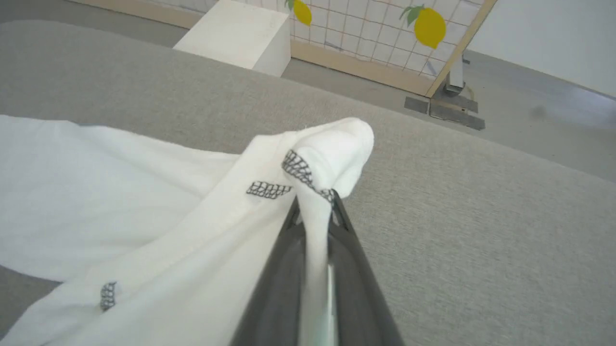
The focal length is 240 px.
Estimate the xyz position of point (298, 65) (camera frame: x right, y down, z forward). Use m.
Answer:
(-0.033, -0.362, 0.797)

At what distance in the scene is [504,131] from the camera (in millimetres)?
723

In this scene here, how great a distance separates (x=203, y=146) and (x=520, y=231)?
0.898 ft

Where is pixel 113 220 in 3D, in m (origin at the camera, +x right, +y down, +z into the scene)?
(-0.132, 0.033, 0.157)

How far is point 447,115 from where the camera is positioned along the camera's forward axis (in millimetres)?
738

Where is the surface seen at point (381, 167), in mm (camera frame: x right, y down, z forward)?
(64, -4, 206)

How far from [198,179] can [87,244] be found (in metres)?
0.081

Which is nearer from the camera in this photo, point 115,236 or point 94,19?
point 115,236

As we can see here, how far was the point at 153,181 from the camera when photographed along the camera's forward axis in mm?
173

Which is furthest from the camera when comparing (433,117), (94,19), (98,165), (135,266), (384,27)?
(94,19)

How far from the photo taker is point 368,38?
646 mm

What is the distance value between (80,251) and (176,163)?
0.082 meters

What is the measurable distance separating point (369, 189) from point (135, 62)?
279 mm

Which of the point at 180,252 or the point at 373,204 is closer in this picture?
the point at 180,252

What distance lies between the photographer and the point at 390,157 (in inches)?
8.34

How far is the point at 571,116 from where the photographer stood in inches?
30.06

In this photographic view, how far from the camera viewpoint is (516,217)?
195mm

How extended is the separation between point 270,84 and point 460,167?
203 millimetres

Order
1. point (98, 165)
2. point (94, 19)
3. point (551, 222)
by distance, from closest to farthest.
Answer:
point (98, 165), point (551, 222), point (94, 19)

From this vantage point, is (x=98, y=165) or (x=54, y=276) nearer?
(x=54, y=276)

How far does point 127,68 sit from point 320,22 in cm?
56.2

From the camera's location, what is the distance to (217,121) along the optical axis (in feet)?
0.706

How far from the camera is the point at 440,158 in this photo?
21.7 centimetres
